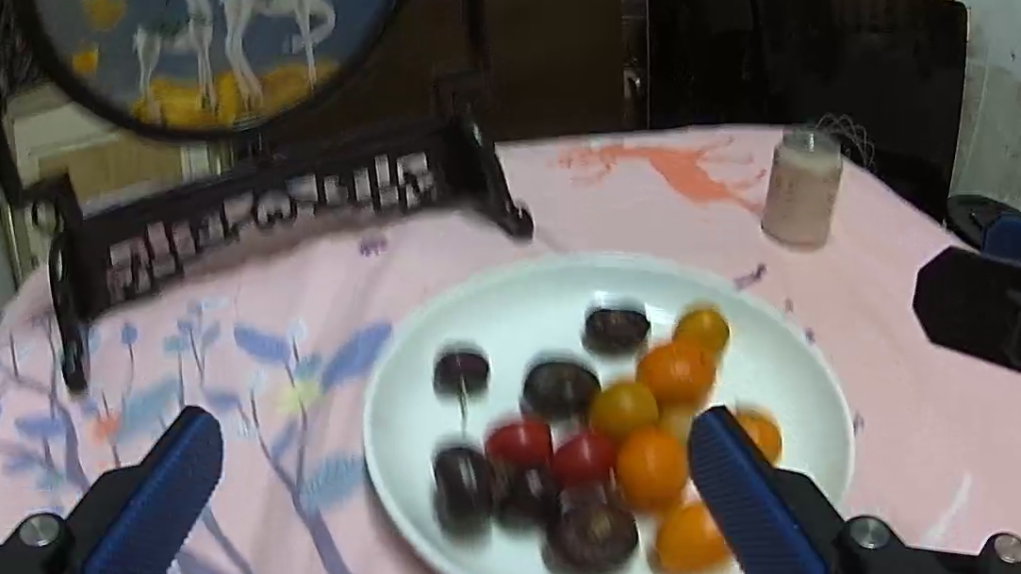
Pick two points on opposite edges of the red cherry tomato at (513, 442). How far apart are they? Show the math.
Actual size ≈ 3.1 cm
Edge pixels: (485, 442), (551, 442)
Size in pixels = 551 − 485 = 66 px
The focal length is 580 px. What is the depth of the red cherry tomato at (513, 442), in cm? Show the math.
Depth = focal length × actual size / size in pixels = 580 × 3.1 / 66 = 27.2 cm
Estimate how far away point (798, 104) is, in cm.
109.5
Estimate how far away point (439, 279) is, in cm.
43.9
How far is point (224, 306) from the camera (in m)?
0.41
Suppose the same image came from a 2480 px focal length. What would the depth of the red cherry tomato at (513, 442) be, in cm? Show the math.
Depth = focal length × actual size / size in pixels = 2480 × 3.1 / 66 = 116.5 cm
